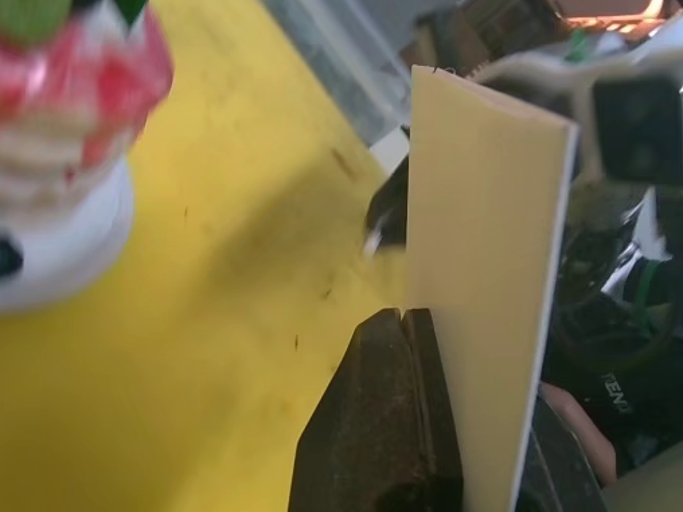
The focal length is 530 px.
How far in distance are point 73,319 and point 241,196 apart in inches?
4.65

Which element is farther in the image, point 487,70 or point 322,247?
point 322,247

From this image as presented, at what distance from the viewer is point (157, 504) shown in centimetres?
15.0

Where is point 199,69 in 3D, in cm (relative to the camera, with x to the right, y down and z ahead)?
(-7.8, -10.4, 30.1)

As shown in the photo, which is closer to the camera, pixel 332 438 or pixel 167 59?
pixel 332 438

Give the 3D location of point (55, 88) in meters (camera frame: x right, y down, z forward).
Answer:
(-0.065, -0.038, 0.125)

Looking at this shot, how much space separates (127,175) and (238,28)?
0.221 m

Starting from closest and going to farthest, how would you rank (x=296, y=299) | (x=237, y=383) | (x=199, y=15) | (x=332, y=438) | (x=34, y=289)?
(x=332, y=438) → (x=34, y=289) → (x=237, y=383) → (x=296, y=299) → (x=199, y=15)

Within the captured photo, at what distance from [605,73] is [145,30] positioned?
150 mm

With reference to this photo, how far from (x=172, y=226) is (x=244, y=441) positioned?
9.0cm

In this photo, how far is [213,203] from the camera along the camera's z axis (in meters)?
0.246

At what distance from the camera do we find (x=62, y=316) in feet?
0.534

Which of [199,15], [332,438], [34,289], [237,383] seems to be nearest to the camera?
[332,438]

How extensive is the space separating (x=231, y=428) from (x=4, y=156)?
0.361ft

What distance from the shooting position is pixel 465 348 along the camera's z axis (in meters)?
0.061

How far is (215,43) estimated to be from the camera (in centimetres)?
33.4

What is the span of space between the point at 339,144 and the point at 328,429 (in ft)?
1.192

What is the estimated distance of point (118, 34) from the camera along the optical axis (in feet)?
0.473

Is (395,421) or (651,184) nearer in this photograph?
(395,421)

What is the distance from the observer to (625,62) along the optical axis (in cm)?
17.8

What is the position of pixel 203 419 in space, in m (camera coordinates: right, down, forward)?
(-0.047, 0.056, 0.179)

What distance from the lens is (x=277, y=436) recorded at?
20.3 centimetres

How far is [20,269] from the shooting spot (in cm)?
14.7
